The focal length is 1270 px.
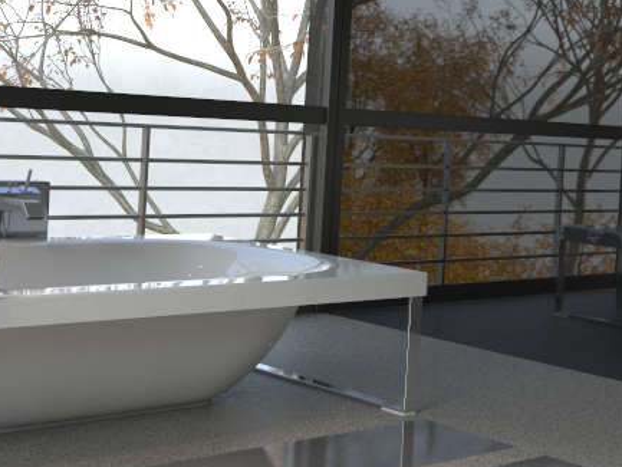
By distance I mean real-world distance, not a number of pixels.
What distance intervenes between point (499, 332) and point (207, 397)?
1.80 m

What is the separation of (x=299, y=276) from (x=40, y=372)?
2.85 feet

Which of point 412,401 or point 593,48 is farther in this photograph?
point 593,48

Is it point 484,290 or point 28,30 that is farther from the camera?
point 28,30

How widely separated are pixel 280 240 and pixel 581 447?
6.54 metres

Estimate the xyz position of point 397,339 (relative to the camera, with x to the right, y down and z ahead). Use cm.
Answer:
(41, 50, 605)

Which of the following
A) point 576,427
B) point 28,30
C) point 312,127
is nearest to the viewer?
point 576,427

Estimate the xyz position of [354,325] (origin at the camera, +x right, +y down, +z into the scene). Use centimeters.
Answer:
(22, 46, 641)

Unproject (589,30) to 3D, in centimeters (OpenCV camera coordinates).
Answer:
(120, -87, 537)

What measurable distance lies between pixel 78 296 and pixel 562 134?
8.63 ft

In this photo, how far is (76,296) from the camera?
3.63 metres

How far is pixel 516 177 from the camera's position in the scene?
18.8 ft

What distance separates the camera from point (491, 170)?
5831 mm

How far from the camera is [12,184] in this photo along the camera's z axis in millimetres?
4925

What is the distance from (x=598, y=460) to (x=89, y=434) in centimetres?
160

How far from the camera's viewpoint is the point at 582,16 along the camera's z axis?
5.40 meters

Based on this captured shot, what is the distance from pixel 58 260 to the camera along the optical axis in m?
4.86

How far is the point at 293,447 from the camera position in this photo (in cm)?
404

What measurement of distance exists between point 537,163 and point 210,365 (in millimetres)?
2005

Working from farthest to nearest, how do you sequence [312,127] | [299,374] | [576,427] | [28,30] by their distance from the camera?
[312,127] > [28,30] > [299,374] > [576,427]

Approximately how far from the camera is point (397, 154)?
20.7 feet

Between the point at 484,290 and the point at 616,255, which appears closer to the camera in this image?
the point at 616,255

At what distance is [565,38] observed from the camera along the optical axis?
5479mm
